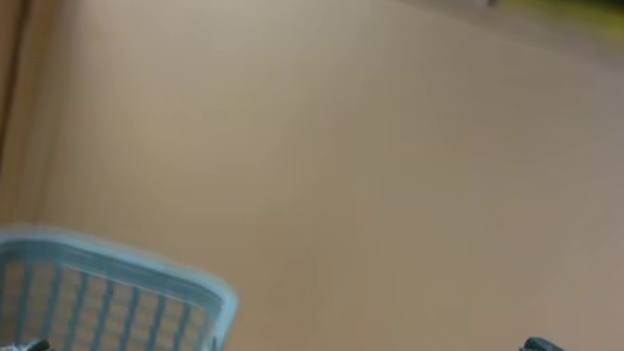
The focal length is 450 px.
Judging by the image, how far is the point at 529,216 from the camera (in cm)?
77.4

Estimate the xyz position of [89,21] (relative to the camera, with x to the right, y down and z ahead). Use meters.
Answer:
(-0.390, -0.270, 0.790)

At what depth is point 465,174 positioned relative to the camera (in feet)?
2.545

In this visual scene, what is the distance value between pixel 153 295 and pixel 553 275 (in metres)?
0.653

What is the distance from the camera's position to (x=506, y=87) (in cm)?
76.3

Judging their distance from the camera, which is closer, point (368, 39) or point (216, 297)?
point (216, 297)

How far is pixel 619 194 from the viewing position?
764mm

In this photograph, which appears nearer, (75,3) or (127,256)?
(127,256)

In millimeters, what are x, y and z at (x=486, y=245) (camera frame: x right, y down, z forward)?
(299, 122, 782)

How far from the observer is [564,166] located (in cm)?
76.6

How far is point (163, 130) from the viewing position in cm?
79.8

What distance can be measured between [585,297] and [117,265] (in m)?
0.756

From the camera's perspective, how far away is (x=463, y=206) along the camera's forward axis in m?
0.780

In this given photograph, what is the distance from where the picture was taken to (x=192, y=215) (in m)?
0.808

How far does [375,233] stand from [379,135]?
6.63 inches

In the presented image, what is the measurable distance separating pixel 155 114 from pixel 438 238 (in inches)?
21.29

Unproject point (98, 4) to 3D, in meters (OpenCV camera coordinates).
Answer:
(-0.373, -0.297, 0.787)

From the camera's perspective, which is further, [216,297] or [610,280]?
[610,280]

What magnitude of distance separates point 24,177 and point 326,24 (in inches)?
23.16

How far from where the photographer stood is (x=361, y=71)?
772 millimetres

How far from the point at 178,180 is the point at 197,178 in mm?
34
